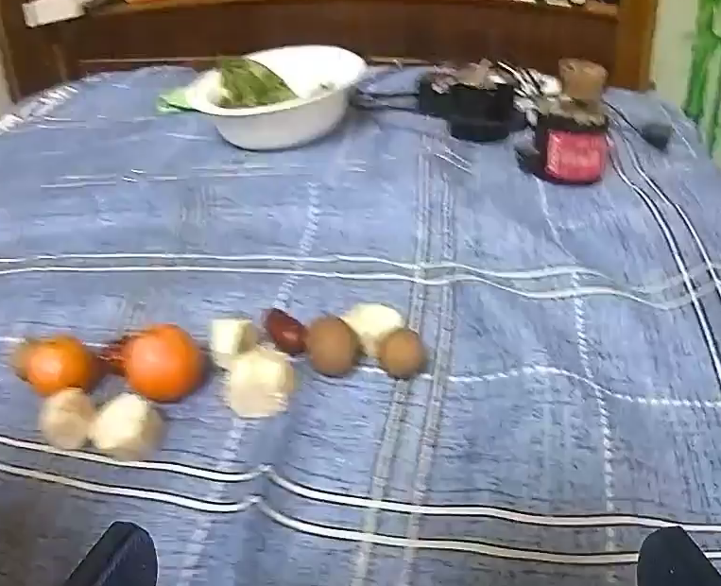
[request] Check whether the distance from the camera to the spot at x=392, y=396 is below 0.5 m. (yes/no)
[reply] yes
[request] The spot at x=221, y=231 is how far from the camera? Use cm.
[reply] 36.5
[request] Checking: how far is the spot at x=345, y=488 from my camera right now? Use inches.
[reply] 8.2
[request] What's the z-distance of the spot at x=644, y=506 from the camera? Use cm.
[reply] 18.3
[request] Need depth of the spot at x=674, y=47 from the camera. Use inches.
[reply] 28.9
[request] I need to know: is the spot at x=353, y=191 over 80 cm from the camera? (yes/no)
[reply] no
